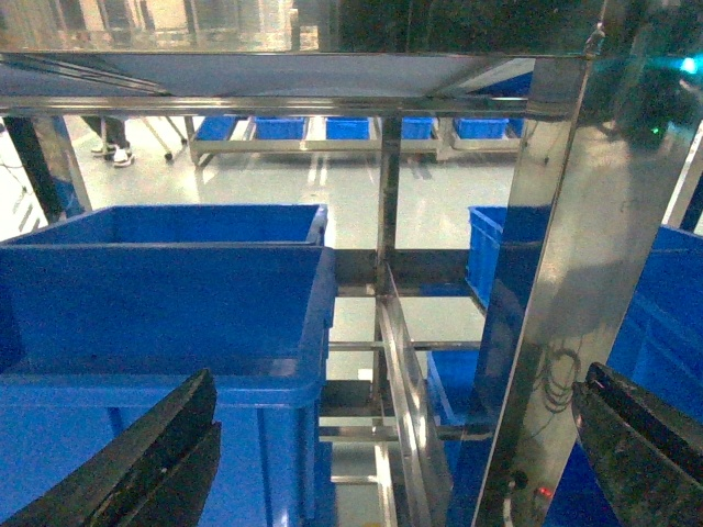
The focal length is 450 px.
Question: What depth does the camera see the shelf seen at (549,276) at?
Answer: Its depth is about 153 millimeters.

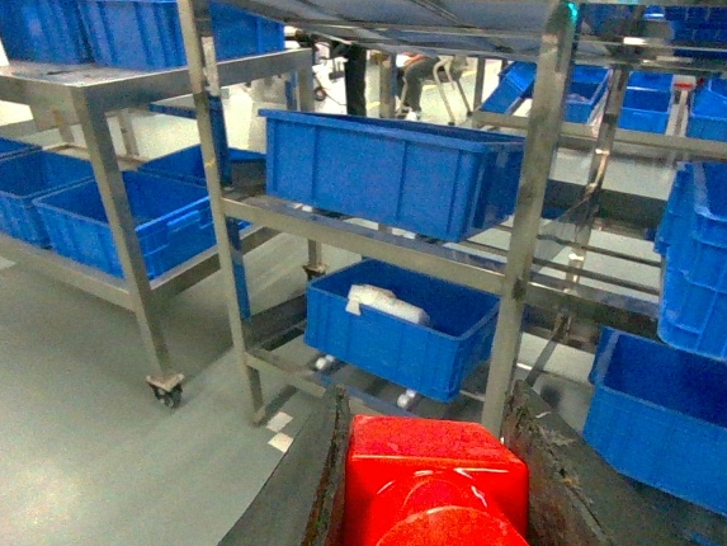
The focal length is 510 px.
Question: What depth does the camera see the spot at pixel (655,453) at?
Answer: Its depth is about 925 millimeters.

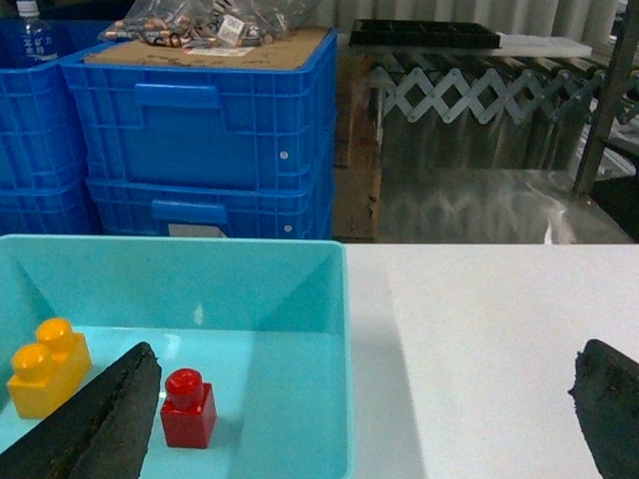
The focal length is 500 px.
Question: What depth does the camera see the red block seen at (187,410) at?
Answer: Its depth is about 354 millimeters.

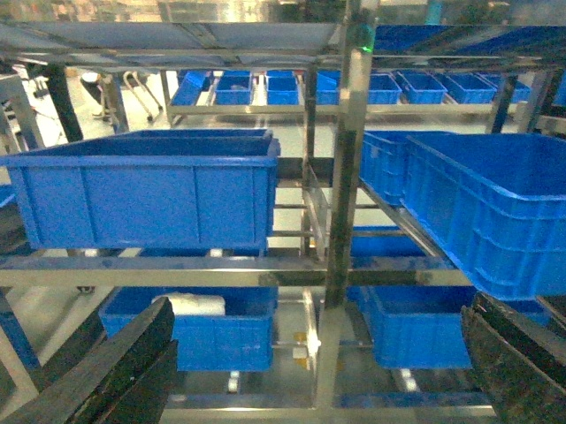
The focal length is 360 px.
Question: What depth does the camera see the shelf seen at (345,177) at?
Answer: Its depth is about 532 millimeters.

